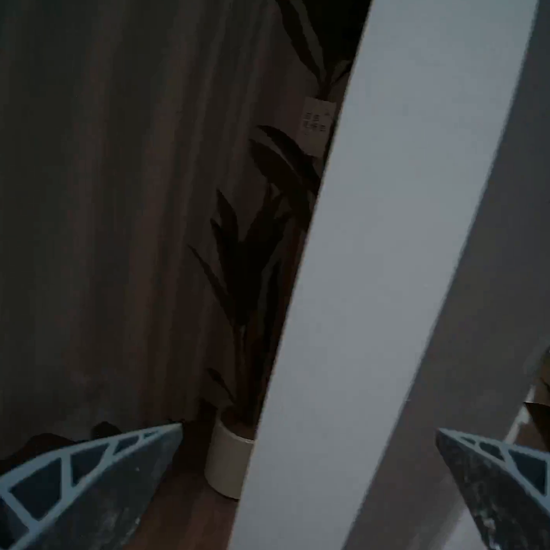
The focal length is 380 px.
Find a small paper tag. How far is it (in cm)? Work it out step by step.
Position in the image: (317, 112)
Edge pixels: (308, 153), (321, 100)
Span in pixels = √((321 − 308)² + (153 − 100)²) = 55 px
True span ≈ 12.7 cm
Depth = focal length × true span / span in pixels = 380 × 12.7 / 55 = 87.7 cm
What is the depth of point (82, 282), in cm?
93.0
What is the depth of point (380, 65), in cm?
39.8
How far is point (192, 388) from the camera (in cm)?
127.4
